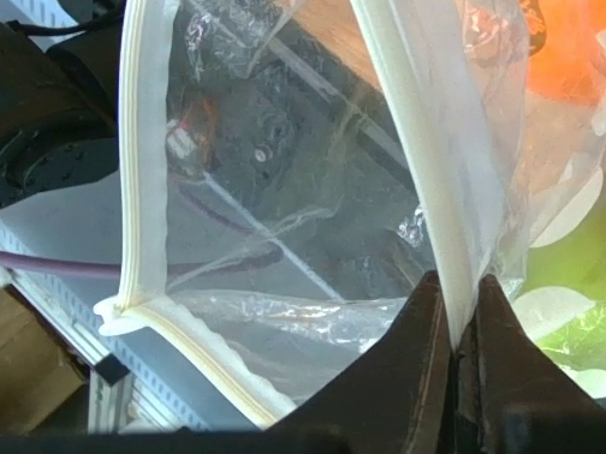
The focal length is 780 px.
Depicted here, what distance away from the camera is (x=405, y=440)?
0.240 feet

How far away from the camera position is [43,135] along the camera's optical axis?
38.8 cm

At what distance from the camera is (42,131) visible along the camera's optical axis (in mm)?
385

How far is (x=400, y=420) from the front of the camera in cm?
7.9

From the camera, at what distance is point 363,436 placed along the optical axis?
7.6 centimetres

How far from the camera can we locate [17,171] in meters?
0.389

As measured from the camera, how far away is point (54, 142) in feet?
1.287

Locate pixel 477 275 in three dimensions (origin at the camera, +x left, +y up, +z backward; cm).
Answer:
(-2.9, -0.8, -12.5)

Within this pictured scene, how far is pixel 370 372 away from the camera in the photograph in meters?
0.094

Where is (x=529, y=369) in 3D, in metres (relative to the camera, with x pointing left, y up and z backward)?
(-0.028, -0.017, -0.092)

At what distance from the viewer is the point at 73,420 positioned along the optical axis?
1.381m
